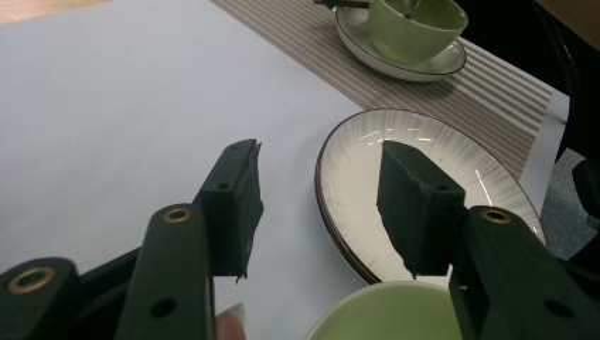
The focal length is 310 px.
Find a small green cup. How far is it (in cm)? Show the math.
Pixel: (409, 38)
Edge pixels: (368, 32), (462, 32)
Span in pixels = 462 − 368 = 94 px
Real span ≈ 10.5 cm
Distance = focal length × real span / span in pixels = 310 × 10.5 / 94 = 34.6 cm
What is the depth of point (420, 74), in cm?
35.3
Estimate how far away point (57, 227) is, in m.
0.20
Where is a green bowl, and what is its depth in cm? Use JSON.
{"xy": [396, 309], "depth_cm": 13.7}
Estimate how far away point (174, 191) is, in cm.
22.7
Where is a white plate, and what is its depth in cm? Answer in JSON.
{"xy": [347, 176], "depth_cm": 25.1}
